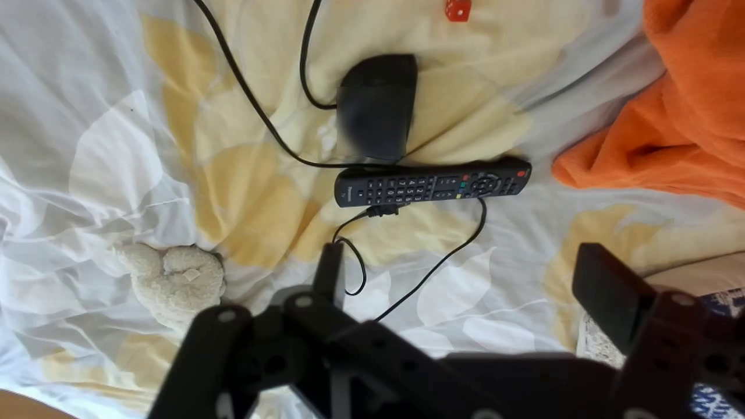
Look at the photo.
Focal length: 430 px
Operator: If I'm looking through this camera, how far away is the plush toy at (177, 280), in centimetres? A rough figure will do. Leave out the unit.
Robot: 53
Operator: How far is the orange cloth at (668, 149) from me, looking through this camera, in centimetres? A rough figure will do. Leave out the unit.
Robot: 42
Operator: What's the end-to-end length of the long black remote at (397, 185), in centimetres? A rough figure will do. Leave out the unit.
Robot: 21
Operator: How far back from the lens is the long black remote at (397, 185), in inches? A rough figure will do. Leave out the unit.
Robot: 18
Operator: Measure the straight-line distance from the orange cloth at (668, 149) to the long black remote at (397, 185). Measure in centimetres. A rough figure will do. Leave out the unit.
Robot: 27
